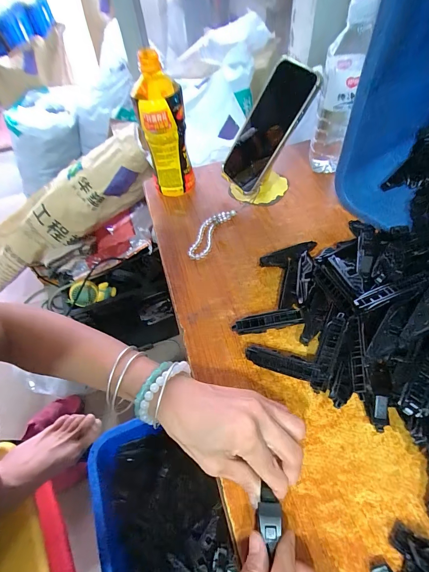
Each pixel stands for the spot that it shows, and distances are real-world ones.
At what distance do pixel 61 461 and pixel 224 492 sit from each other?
1.062 feet

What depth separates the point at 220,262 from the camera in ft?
1.343

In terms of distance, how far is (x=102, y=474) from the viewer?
1.830ft

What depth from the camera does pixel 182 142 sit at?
444 millimetres

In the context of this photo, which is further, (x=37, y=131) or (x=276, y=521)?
(x=37, y=131)

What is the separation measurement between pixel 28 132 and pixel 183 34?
1257 millimetres

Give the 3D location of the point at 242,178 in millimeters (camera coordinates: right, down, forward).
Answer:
(51, -195, 535)

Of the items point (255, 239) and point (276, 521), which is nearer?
point (276, 521)

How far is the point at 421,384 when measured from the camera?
248mm

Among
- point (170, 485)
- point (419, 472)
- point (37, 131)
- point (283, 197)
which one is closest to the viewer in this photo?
point (419, 472)

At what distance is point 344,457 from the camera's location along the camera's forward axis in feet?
0.868

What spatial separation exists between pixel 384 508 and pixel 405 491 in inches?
0.95

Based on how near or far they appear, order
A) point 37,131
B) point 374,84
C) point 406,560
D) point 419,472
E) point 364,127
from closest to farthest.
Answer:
point 406,560
point 419,472
point 374,84
point 364,127
point 37,131

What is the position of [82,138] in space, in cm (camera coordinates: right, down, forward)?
(-49.3, -55.0, 110.5)

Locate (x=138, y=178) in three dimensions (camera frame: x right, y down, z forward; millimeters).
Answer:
(-179, -252, 697)

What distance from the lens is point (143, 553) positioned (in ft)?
1.638

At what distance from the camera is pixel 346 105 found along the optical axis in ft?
1.395

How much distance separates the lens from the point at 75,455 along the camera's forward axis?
465 mm

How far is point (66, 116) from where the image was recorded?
1110mm

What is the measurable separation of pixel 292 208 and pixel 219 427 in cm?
35.2

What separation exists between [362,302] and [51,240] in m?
0.794

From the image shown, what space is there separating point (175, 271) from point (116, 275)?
0.487 m

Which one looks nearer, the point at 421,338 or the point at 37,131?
the point at 421,338
